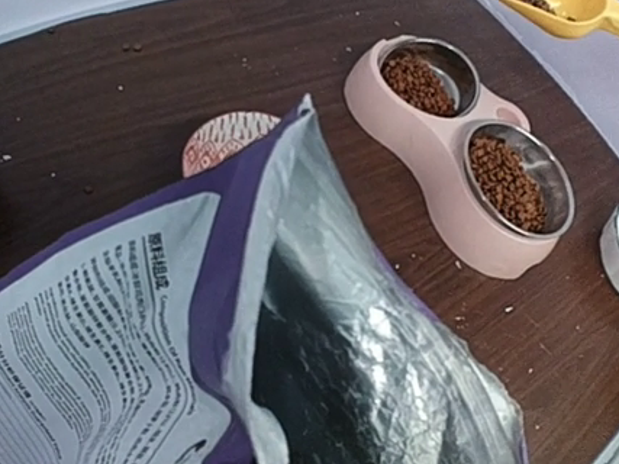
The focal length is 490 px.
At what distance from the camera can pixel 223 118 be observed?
0.41m

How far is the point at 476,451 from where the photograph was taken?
10.7 centimetres

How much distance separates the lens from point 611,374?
17.52 inches

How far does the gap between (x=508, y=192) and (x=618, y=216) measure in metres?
0.18

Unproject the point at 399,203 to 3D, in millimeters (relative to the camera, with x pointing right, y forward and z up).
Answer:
(89, 479, 28)

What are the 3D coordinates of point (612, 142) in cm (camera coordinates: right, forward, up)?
(50.0, 69.1, 14.3)

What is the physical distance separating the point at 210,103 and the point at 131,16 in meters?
0.17

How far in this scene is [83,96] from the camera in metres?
0.45

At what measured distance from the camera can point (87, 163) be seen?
41.6 cm

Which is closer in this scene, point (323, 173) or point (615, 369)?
point (323, 173)

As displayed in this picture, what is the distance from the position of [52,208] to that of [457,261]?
1.246 feet

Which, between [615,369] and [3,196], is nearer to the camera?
[3,196]

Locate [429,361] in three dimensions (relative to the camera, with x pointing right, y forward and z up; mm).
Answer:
(29, 114, -32)

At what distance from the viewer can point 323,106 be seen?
51.7 centimetres

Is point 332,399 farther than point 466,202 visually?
No

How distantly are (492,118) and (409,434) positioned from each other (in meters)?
0.47

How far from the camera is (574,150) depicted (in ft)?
1.98

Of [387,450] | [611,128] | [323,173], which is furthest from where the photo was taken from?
[611,128]

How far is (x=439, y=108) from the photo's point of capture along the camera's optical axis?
52.1 centimetres

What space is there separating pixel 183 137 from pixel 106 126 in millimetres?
78

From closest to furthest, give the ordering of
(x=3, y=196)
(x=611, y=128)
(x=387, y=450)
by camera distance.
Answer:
(x=387, y=450)
(x=3, y=196)
(x=611, y=128)

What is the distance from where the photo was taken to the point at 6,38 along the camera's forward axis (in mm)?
465

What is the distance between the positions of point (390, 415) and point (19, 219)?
383mm
